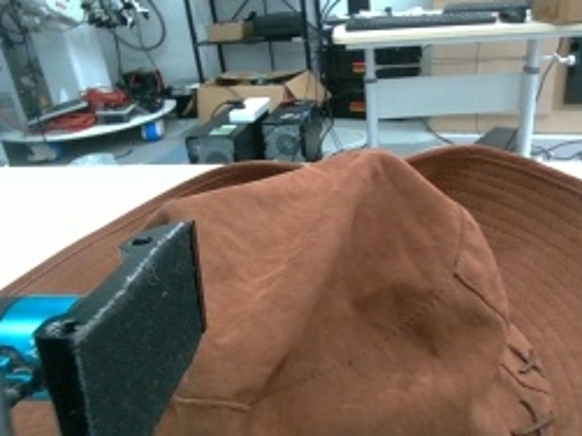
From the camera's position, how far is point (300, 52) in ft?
10.489

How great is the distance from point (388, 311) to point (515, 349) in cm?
7.6

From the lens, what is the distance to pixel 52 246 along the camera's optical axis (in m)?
0.421

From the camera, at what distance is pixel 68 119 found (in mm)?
2901

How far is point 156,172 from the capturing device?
554 mm

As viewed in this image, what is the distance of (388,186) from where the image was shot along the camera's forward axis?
0.188m

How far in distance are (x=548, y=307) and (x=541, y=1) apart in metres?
1.456

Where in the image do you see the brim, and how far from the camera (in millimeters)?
[562,407], 189 millimeters

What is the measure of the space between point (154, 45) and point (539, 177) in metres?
3.553

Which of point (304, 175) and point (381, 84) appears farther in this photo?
point (381, 84)

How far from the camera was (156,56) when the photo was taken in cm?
351.5

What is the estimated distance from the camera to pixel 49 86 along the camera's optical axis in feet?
10.020

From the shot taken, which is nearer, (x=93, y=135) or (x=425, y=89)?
(x=425, y=89)

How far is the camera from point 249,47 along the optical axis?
130.49 inches

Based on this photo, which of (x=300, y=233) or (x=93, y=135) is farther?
(x=93, y=135)

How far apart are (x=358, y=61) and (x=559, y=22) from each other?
1340 millimetres

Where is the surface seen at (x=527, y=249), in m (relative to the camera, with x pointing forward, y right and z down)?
(0.269, 0.133, 0.018)

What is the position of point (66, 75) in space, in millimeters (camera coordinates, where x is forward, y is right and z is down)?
(2990, -1240, -796)
